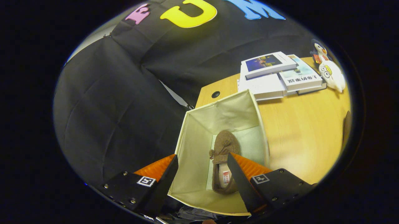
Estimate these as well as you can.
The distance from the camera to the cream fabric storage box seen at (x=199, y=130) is 12.8 in.
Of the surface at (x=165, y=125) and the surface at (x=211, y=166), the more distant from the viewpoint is the surface at (x=165, y=125).
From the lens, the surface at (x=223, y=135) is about 12.4 in away.
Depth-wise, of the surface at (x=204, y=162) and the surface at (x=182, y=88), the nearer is the surface at (x=204, y=162).
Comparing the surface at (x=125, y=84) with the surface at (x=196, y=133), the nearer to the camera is the surface at (x=196, y=133).
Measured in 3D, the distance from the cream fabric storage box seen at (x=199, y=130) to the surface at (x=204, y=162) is 4.8 in.
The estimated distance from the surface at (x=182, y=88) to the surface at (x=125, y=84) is 19.3 in.
